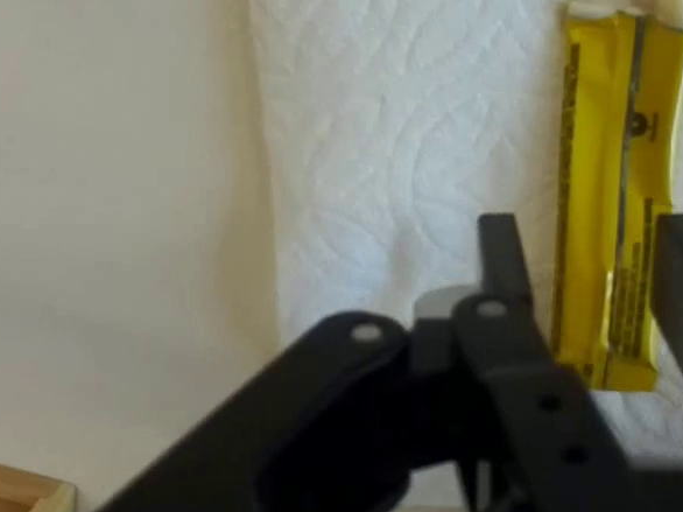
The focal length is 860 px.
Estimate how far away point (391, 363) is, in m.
0.116
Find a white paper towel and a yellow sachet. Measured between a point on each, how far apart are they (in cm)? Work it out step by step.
White paper towel: at (408, 64), depth ≈ 19.8 cm
Yellow sachet: at (593, 205), depth ≈ 20.3 cm
Difference across the image ≈ 5.5 cm
Depth difference = 20.3 - 19.8 = 0.5 cm
Straight-line distance = √(difference across the image² + depth difference²) = √(5.5² + 0.5²) = 5.5 cm
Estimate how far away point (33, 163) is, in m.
0.219
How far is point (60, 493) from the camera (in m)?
0.254
